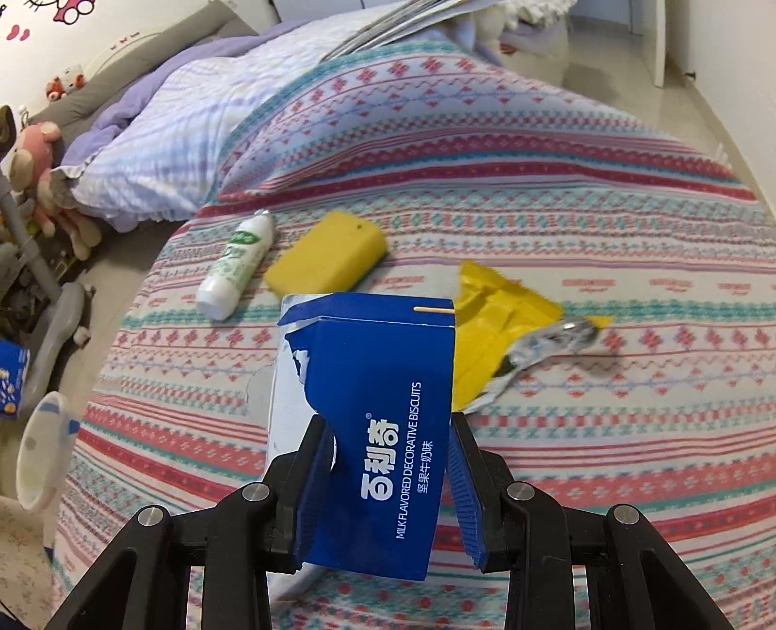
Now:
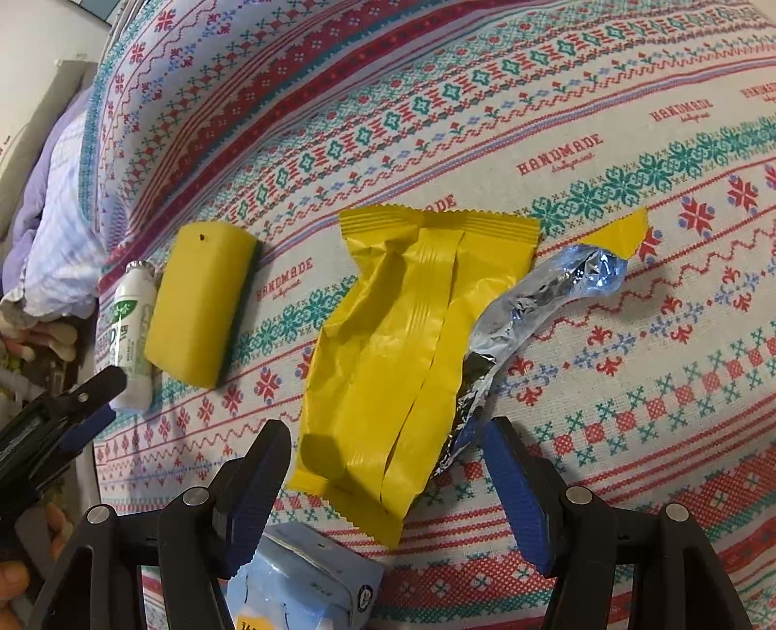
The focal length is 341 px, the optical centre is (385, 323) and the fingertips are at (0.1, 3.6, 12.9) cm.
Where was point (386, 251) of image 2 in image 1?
[480, 291]
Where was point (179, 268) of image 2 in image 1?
[326, 237]
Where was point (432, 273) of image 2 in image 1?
[498, 312]
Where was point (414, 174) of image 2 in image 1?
[503, 259]
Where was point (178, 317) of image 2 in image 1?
[314, 265]
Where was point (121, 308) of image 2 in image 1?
[244, 236]
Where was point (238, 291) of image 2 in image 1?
[363, 272]
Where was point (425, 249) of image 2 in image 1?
[498, 300]
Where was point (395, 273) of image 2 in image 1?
[478, 304]
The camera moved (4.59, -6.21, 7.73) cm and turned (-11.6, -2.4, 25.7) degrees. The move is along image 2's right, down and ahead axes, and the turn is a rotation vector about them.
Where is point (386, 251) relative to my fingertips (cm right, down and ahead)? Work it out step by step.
In image 1: (480, 291)
Lens distortion: small
With the camera's turn undone = (480, 291) rotated by (11.6, 2.4, -25.7) degrees = (460, 176)
Shift in y = 176 - 251 = -75 px
Pixels from centre = 176 - 323 = -147 px
Depth = (focal length * move down - pixels from centre * move ahead) / shift = (341 * (-6.21) - (-147) * 7.73) / (-75) = (-2117.61 - (-1136.31)) / (-75) = -981.3 / (-75) = 13.1 cm
Right of the camera = (x - centre x) * depth / focal length = (386 - 385) * 13.1 / 341 = 0.0 cm
Down from the camera = (y - centre y) * depth / focal length = (251 - 323) * 13.1 / 341 = -2.8 cm
From the fingertips = (right, down, depth) - fingertips = (0.0, -2.8, 13.1) - (0.1, 3.6, 12.9) = (-0.1, -6.4, 0.2) cm
Would the fingertips close on that exact spot? no
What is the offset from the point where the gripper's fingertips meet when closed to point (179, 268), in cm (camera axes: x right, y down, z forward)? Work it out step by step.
In image 1: (326, 237)
Lens distortion: too large to triangulate
Depth by eye: about 16.2 cm
Right of the camera: about -11.4 cm
Down from the camera: about -3.0 cm
From the fingertips = (right, down, depth) - fingertips = (-11.4, -3.0, 16.2) - (0.1, 3.6, 12.9) = (-11.5, -6.6, 3.3) cm
Would the fingertips close on that exact spot? no
